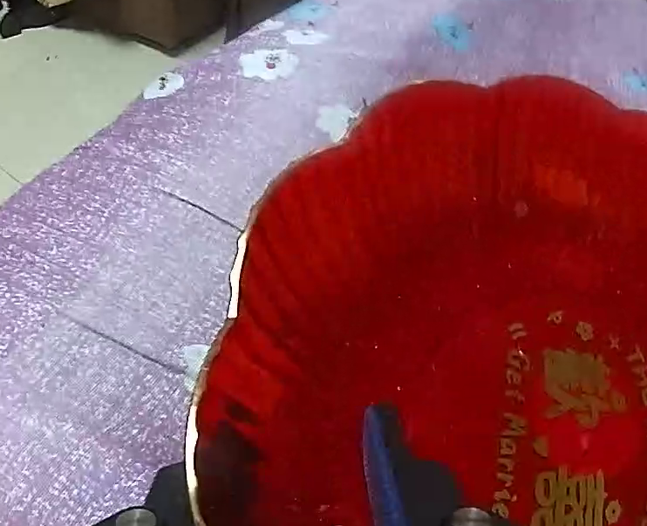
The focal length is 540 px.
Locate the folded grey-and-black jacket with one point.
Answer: I can't find the folded grey-and-black jacket in this picture.
table visible?
Answer: yes
quick check: the spot at <484, 298> or the spot at <303, 79> closer to cam?
Answer: the spot at <484, 298>
the spot at <333, 64> vs the spot at <99, 283>, which is further away
Answer: the spot at <333, 64>
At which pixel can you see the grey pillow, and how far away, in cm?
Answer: I don't see a grey pillow.
